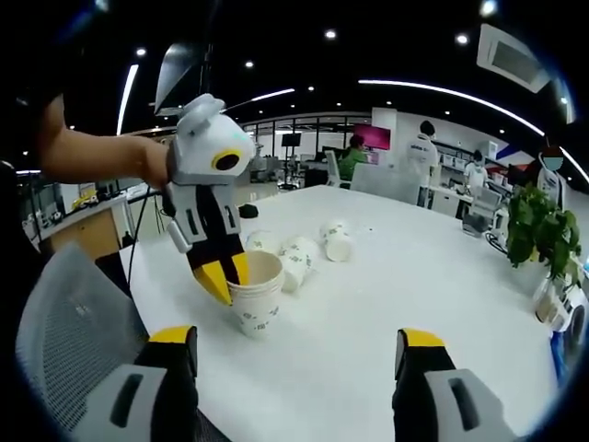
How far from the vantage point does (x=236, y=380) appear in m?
0.166

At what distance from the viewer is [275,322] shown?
0.832 ft

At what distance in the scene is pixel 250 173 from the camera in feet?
16.191

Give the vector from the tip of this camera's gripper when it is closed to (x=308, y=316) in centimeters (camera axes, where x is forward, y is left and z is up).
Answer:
(14.0, -0.8, -6.1)

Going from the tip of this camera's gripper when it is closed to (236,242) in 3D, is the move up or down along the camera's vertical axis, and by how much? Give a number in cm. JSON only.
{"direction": "up", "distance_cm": 4.9}

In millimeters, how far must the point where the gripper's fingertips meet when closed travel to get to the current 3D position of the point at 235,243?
113

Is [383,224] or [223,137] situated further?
[383,224]

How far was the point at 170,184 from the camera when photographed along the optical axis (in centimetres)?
15.5

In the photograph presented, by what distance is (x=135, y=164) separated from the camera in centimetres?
16.5

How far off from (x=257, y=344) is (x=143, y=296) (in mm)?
235

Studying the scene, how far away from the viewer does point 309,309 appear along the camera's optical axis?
280 millimetres

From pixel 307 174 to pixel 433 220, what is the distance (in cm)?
401.2

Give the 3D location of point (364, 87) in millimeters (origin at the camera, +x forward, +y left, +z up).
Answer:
(3255, -1585, 3387)

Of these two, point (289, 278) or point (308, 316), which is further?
point (289, 278)

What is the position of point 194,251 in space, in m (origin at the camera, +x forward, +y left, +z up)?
(0.161, 0.092, -0.014)

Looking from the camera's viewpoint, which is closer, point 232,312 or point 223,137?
point 223,137

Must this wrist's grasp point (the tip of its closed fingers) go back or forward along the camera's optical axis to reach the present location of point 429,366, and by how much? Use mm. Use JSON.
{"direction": "back", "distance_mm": 74}

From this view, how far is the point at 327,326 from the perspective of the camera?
250 mm

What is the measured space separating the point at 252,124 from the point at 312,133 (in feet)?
6.473

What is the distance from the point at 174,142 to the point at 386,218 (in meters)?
0.726

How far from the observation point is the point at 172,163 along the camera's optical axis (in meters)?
0.151

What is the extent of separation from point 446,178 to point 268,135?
4978mm

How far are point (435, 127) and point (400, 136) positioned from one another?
1036 millimetres

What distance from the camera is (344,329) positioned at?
0.801ft

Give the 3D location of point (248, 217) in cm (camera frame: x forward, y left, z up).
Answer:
(63.9, 15.6, 6.3)

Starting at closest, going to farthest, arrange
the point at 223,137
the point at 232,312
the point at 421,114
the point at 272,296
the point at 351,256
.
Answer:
the point at 223,137, the point at 272,296, the point at 232,312, the point at 351,256, the point at 421,114

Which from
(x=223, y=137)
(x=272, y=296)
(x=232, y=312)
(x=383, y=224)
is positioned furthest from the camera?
(x=383, y=224)
